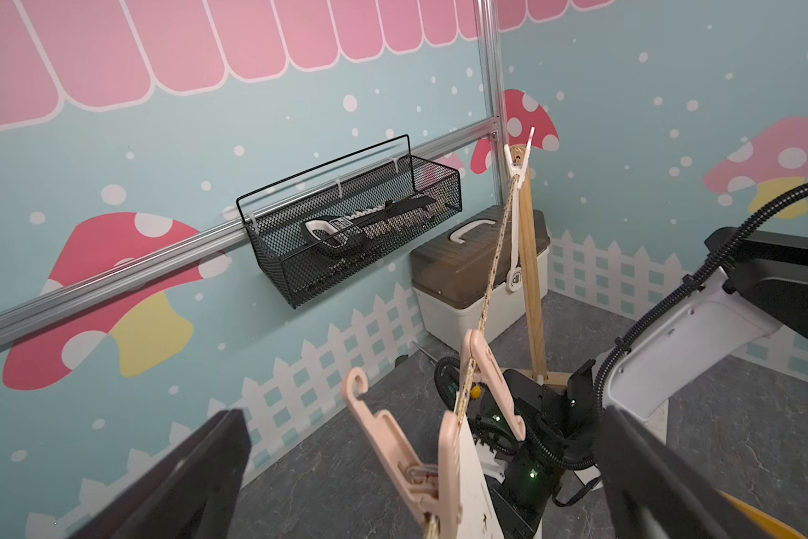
Tell me if the tool tip is pointed at the pale clothespin at (476, 352) with no more than 3 centimeters of miss. True or false? False
Give the depth of the pale clothespin at (476, 352) relative to the camera. Use centimeters. 20.5 centimeters
